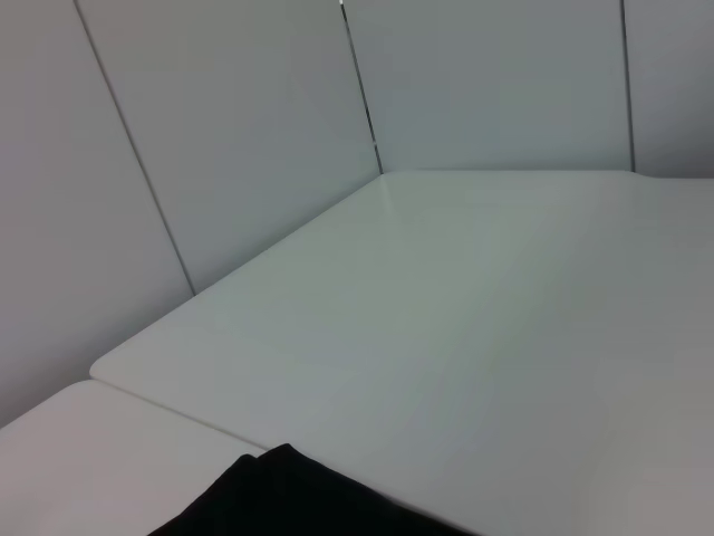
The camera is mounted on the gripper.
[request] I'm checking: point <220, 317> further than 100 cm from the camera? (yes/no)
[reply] No
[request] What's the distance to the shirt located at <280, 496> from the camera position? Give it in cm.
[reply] 49.1 cm.
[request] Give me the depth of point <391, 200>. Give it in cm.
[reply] Somewhere near 100.6 cm.
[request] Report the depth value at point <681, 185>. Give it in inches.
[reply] Maybe 31.6 in.
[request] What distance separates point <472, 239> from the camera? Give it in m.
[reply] About 0.814 m.
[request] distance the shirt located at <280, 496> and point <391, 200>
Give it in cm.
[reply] Around 58.9 cm.
